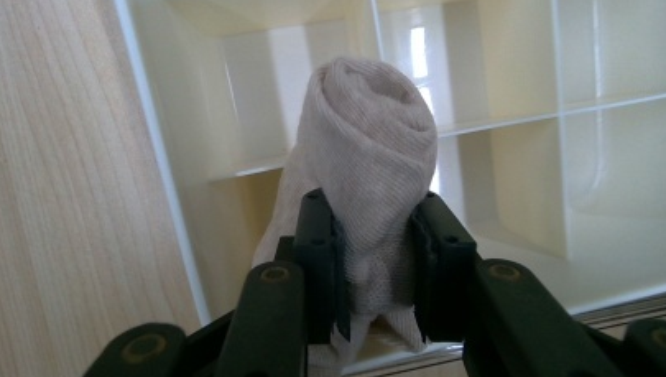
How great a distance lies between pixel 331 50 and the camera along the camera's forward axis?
16.1cm

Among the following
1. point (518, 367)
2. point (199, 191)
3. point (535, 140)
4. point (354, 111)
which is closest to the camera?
point (518, 367)

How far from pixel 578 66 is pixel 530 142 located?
0.177 ft

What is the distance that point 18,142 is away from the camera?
0.506 ft

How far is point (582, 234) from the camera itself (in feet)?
0.528

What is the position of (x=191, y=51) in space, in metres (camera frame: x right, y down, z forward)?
(-0.051, -0.050, 0.130)

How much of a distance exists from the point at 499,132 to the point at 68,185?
199 mm

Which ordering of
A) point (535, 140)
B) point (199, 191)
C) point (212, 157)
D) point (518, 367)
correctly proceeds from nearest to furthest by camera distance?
1. point (518, 367)
2. point (199, 191)
3. point (212, 157)
4. point (535, 140)

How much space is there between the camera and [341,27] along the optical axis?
0.522 ft

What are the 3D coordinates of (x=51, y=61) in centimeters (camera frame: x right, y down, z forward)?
(-11.8, -5.3, 15.1)

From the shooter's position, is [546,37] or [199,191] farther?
[546,37]

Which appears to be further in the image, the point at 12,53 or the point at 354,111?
the point at 12,53

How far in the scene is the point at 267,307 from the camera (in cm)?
6.0

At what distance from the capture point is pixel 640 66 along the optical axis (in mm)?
159

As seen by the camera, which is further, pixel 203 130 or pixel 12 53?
pixel 12 53

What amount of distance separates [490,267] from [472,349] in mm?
17

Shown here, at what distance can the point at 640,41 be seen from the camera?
15.8 cm

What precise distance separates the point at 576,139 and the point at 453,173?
67 mm

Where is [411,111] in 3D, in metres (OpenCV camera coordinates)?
(0.019, -0.019, 0.088)

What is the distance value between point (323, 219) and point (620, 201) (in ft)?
0.552

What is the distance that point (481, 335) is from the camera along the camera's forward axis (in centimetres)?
6.8

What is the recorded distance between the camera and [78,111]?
0.155 m

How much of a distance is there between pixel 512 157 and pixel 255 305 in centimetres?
14.8
